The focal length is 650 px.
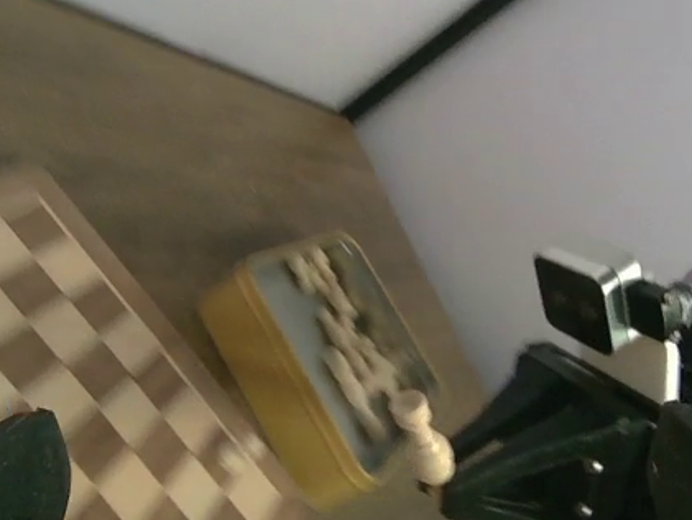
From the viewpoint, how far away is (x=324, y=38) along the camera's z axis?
818mm

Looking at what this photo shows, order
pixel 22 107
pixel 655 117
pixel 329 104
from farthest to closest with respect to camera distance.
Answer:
pixel 329 104
pixel 655 117
pixel 22 107

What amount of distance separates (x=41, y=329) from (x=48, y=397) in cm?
3.9

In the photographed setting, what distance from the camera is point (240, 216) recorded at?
0.602 m

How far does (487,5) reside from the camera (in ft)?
2.869

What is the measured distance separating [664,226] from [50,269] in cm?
69.1

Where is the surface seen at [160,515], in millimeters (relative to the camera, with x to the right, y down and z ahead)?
(-99, 135, 353)

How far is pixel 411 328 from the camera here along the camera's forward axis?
0.755 m

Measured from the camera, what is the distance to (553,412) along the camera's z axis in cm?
29.7

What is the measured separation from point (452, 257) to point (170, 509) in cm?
62.1

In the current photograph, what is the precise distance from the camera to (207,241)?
545 mm

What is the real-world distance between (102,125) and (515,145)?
22.01 inches

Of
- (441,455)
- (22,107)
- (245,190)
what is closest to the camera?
(441,455)

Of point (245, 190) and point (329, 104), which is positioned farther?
point (329, 104)

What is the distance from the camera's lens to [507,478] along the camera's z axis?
26.2 cm

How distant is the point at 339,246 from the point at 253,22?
0.981 feet

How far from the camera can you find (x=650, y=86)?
78.2cm

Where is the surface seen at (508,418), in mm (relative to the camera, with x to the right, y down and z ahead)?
(71, 69, 284)

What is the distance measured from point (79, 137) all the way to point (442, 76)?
589 mm

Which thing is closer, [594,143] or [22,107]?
[22,107]

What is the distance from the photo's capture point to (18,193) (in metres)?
0.387

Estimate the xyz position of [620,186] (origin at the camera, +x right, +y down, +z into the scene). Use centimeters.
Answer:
(34.6, -9.2, 79.9)

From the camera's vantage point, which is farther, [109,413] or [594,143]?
[594,143]
